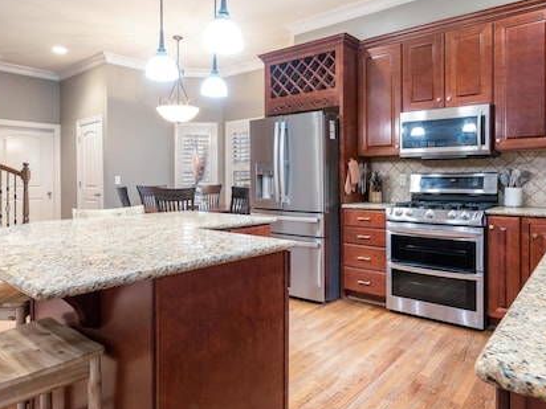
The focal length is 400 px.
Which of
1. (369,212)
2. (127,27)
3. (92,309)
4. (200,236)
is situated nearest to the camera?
(92,309)

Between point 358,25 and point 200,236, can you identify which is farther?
point 358,25

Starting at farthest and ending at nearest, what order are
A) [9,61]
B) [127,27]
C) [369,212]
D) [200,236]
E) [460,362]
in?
1. [9,61]
2. [127,27]
3. [369,212]
4. [460,362]
5. [200,236]

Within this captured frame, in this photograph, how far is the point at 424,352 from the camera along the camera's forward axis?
2645 mm

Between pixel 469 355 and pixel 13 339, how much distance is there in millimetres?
2492

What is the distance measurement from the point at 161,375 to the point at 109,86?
205 inches

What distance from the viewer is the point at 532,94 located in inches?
112

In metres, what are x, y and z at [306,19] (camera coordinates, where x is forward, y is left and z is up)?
(4.27, -0.38, 2.05)

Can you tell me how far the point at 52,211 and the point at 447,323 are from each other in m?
6.08

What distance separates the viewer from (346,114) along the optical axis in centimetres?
369

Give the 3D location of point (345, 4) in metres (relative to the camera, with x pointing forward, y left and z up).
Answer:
(3.88, -0.73, 2.02)

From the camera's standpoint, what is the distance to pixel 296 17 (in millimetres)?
4254

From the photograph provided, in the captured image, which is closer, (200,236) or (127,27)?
(200,236)

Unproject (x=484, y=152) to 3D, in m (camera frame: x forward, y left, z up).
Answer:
(3.05, -1.65, 0.41)

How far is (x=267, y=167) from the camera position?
3967 millimetres

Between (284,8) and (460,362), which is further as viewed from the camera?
(284,8)

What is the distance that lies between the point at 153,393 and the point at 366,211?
8.62 ft

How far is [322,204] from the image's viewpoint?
359 centimetres

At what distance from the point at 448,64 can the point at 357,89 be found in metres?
0.86

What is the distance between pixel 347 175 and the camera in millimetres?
3710

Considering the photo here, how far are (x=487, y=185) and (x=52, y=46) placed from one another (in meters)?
5.38

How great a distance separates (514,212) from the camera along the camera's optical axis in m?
2.80

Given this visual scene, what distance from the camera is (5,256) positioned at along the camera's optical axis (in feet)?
4.28
